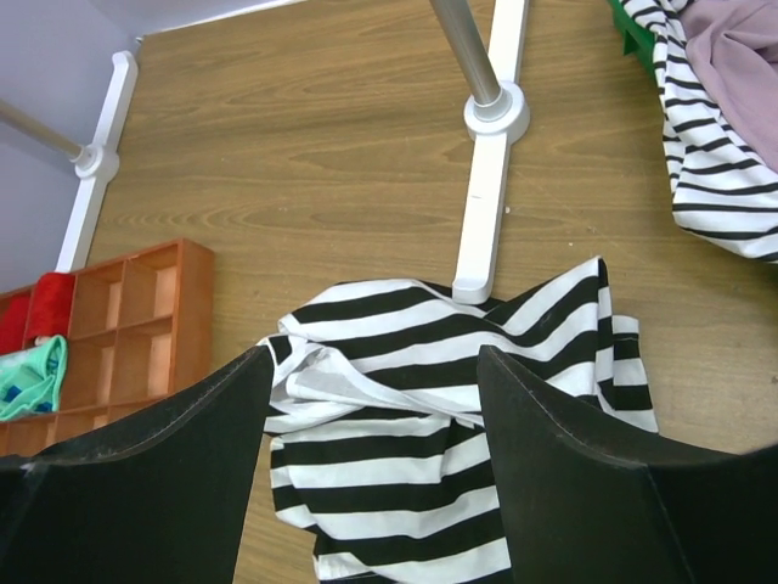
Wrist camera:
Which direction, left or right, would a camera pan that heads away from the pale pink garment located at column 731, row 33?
left
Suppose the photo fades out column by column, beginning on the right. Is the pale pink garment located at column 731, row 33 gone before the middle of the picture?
yes
